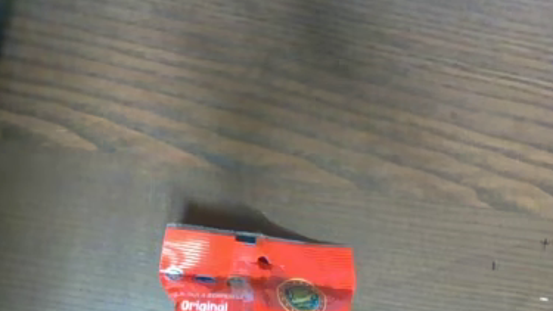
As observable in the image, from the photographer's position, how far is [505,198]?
309 millimetres

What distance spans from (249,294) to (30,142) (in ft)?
0.540

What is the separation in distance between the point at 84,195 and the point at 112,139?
3.8 cm

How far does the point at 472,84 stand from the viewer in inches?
12.76

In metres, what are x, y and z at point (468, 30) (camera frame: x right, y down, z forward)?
(0.131, -0.085, 0.332)

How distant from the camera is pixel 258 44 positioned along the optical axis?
31.7 cm

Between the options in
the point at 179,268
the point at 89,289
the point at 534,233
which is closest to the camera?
the point at 179,268

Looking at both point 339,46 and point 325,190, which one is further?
point 339,46

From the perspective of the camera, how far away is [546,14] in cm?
34.1

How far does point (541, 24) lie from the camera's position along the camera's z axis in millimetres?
339

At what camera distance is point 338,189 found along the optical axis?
0.301 metres

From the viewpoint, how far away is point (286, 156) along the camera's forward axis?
0.994 feet

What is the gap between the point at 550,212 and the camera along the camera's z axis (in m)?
0.309

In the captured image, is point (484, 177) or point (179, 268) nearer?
point (179, 268)

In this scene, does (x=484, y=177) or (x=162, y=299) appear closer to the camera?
(x=162, y=299)

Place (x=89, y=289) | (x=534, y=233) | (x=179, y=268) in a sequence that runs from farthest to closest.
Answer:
(x=534, y=233) > (x=89, y=289) > (x=179, y=268)

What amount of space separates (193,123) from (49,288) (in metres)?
0.130

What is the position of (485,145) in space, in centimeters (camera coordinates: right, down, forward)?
(13.7, -0.7, 31.6)

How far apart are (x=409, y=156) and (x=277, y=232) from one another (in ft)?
0.321

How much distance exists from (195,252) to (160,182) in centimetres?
5.9

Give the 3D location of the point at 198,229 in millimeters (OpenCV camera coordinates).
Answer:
(-43, 41, 262)

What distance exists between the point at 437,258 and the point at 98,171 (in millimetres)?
217

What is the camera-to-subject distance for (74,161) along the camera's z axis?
29.1 cm
